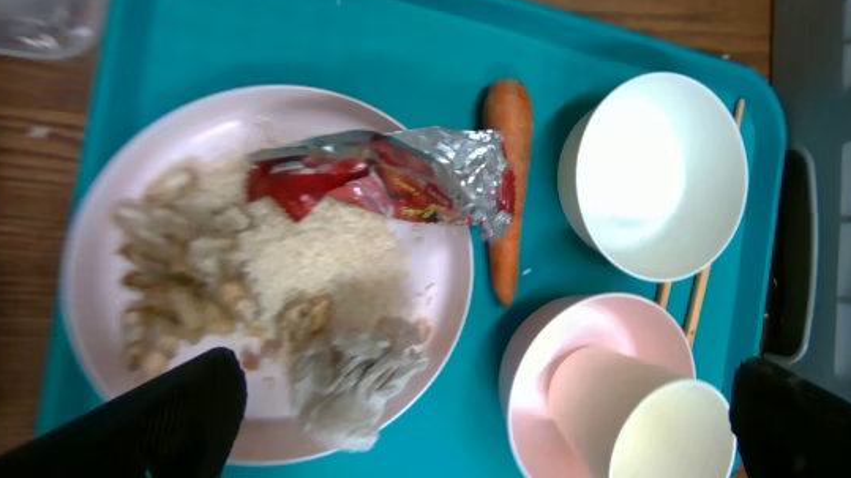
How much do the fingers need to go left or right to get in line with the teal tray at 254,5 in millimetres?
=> 120 millimetres left
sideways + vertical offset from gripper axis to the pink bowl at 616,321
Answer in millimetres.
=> 78 millimetres right and 134 millimetres down
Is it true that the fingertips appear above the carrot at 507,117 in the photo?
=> no
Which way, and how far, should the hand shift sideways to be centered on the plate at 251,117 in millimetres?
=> 118 millimetres left
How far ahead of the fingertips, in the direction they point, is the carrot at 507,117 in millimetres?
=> 200 millimetres
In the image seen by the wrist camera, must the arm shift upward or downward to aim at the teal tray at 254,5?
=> up
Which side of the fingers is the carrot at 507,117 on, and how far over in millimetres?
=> 10 millimetres right
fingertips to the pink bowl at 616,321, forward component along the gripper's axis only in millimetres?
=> 177 millimetres
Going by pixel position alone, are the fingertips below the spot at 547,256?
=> yes
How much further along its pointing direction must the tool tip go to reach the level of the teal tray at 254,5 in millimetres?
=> 206 millimetres
